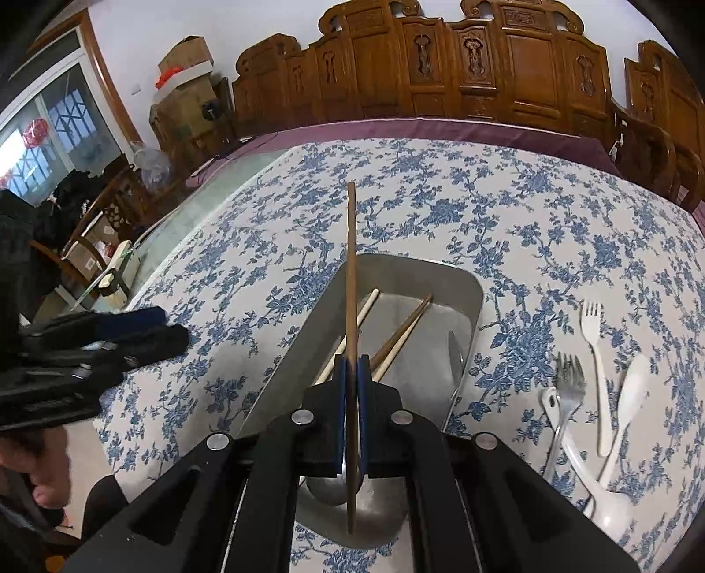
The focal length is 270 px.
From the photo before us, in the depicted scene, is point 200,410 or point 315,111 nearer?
point 200,410

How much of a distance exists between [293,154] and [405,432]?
0.711 metres

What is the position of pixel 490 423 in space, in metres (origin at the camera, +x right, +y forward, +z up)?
(0.106, 0.170, -0.096)

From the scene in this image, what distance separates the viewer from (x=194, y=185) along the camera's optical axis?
1.206 m

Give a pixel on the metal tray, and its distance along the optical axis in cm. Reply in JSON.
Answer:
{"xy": [445, 275], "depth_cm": 21.2}

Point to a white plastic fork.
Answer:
(596, 357)

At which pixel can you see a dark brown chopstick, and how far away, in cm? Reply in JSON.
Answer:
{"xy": [351, 282], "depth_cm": 14.4}

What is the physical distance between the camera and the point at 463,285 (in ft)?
0.677

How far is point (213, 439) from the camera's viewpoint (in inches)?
2.53

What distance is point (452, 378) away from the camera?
201 millimetres

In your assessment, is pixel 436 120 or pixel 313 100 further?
pixel 313 100

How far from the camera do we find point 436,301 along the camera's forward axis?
0.799 ft

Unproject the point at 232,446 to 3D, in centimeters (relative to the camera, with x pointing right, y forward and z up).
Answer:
(-3.4, 6.4, -4.2)

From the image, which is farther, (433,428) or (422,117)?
(422,117)

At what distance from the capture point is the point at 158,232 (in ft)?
1.982

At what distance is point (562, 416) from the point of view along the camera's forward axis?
0.149 m

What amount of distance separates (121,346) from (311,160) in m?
0.584

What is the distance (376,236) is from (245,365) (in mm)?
216

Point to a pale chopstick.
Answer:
[341, 348]

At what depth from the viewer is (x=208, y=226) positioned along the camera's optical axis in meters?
0.495

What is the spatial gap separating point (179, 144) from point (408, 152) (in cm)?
166.1

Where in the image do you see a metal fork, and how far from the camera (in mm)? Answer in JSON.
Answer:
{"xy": [568, 383], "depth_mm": 163}
